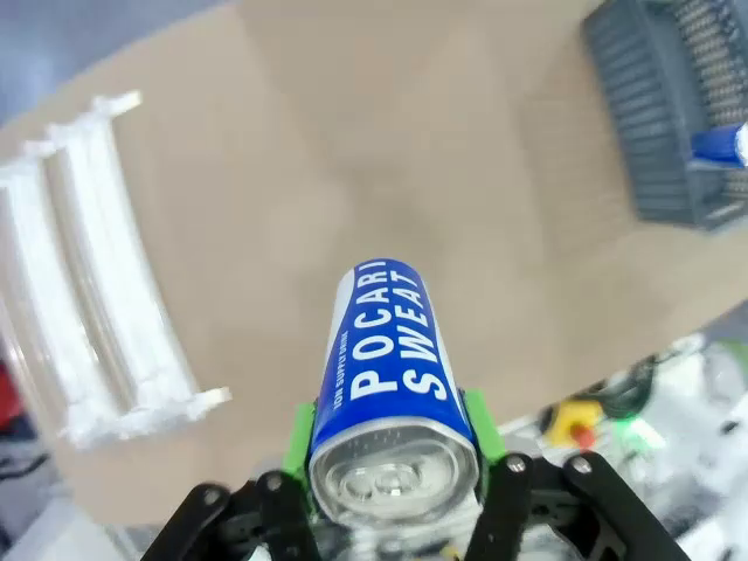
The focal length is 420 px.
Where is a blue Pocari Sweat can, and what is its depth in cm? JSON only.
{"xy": [393, 458], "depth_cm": 11.7}
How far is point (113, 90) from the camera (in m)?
0.392
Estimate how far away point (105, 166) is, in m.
0.397
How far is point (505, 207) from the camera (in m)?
0.456
